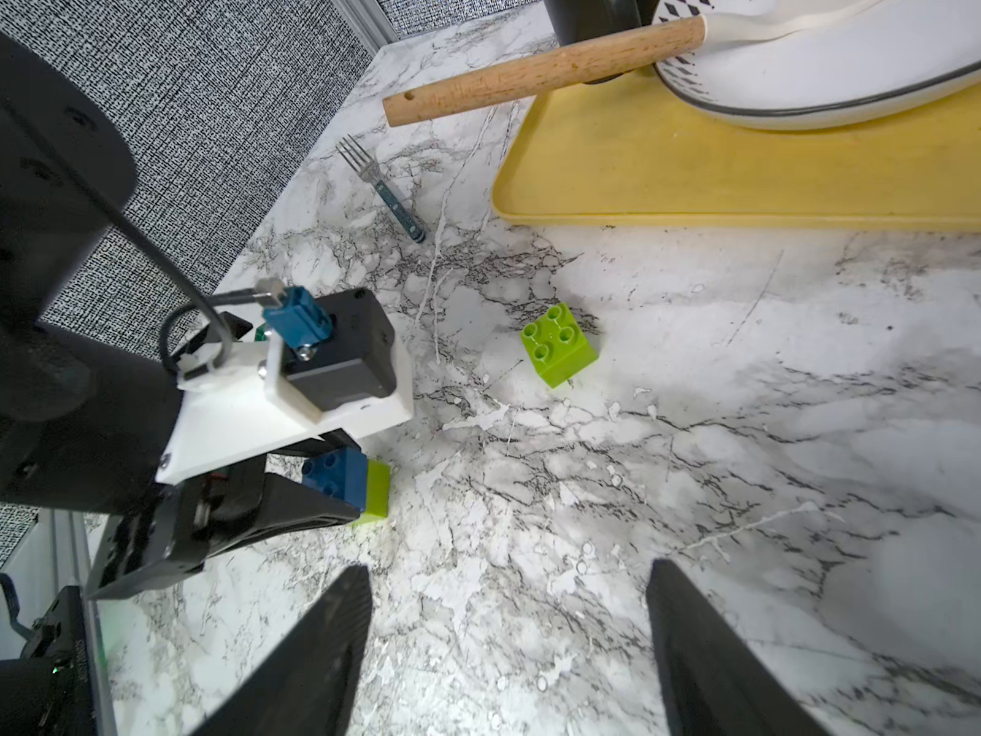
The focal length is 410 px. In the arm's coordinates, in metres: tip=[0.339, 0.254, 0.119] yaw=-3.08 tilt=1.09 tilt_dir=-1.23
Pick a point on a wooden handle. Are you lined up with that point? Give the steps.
Wooden handle: at (591, 59)
Going straight down, the gripper lands at: (629, 612)
Error right in the picture ≈ 0.038 m, after correcting for the viewing angle (in raw pixels, the point is left of the landing spot)
Error up in the picture ≈ 0.244 m
Picture right, in the arm's axes = (cos(yaw), sin(yaw)) = (cos(-3.08), sin(-3.08)) = (-0.998, -0.062)
Picture up, in the arm's axes = (-sin(yaw), cos(yaw)) = (0.062, -0.998)
Move = error right × picture right + error up × picture up = 0.038 × (-0.998, -0.062) + 0.244 × (0.062, -0.998) = (-0.023, -0.246) m
New position = tip + move = (0.339, 0.254) + (-0.023, -0.246) = (0.316, 0.008) m
Distance to move = √((-0.023)² + (-0.246)²) = 0.247 m
Lined up (within 0.02 m)? 0.247 ≥ 0.02, so no
